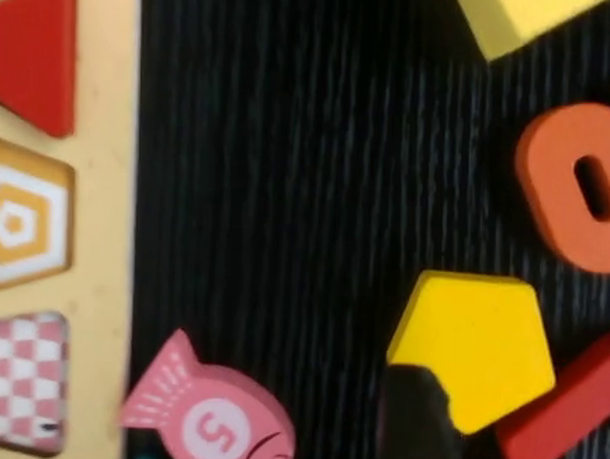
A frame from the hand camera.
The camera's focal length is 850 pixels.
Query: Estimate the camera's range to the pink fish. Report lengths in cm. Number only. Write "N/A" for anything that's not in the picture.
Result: 18.6
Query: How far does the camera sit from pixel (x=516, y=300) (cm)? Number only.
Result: 17.4
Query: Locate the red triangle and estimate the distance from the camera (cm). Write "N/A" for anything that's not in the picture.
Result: (x=14, y=51), 18.2 cm
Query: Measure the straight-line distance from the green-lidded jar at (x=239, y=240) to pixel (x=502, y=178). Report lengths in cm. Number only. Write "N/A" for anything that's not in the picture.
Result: N/A
